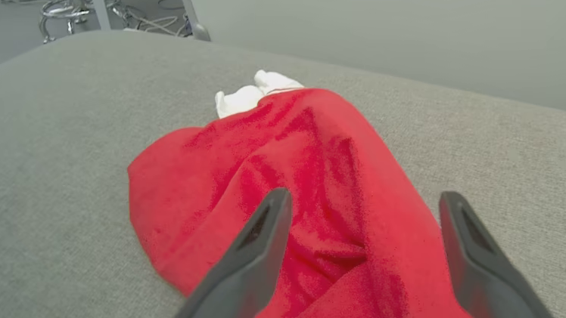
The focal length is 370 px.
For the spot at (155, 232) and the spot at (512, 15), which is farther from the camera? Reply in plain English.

In terms of distance to the camera, between the spot at (155, 232) and the spot at (512, 15) the larger belongs to the spot at (512, 15).

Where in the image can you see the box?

I don't see any box in this image.

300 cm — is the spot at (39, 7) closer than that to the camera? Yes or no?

Yes

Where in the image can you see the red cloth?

(321, 198)

